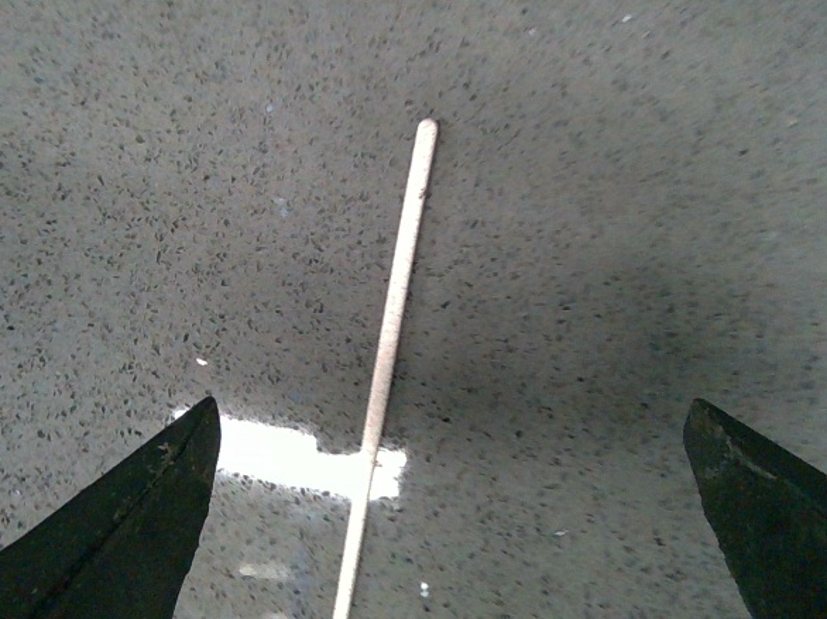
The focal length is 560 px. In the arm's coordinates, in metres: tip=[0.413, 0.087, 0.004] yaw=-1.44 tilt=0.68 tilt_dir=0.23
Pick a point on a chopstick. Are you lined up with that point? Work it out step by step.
Chopstick: pixel (393, 339)
Where the gripper would land if lowered straight down: (437, 393)
Error right in the image: about -0.017 m
Error up in the image: about 0.018 m
Image right, in the arm's axes = (cos(yaw), sin(yaw)) = (cos(-1.44), sin(-1.44)) = (0.130, -0.991)
Image up, in the arm's axes = (-sin(yaw), cos(yaw)) = (0.991, 0.130)
Move = error right * image right + error up * image up = -0.017 * (0.130, -0.991) + 0.018 * (0.991, 0.130) = (0.016, 0.019) m
Goal = tip + move = (0.413, 0.087) + (0.016, 0.019) = (0.429, 0.106) m
Length of the move = sqrt(0.016^2 + 0.019^2) = 0.025 m
Lined up (within 0.02 m)? 0.025 >= 0.02, so no
